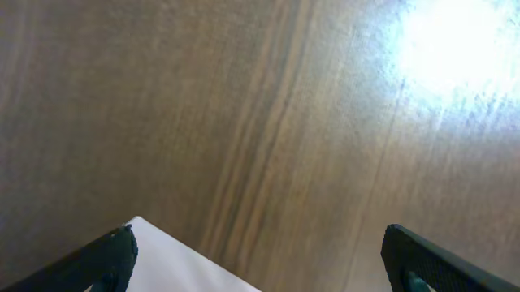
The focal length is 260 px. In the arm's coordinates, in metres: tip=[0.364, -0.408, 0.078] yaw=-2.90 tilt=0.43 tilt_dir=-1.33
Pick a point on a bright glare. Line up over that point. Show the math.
Bright glare: pixel (459, 47)
Where the gripper would land: (259, 193)
Error right in the image ≈ 0.133 m
Error up in the image ≈ 0.099 m
Image right, in the arm's axes = (cos(yaw), sin(yaw)) = (cos(-2.90), sin(-2.90)) = (-0.971, -0.239)
Image up, in the arm's axes = (-sin(yaw), cos(yaw)) = (0.239, -0.971)
Move = error right × image right + error up × image up = 0.133 × (-0.971, -0.239) + 0.099 × (0.239, -0.971) = (-0.105, -0.128) m
New position = tip + move = (0.364, -0.408) + (-0.105, -0.128) = (0.259, -0.536) m
Distance to move = √((-0.105)² + (-0.128)²) = 0.166 m
Lined up before moving (within 0.02 m)? 0.166 ≥ 0.02, so no
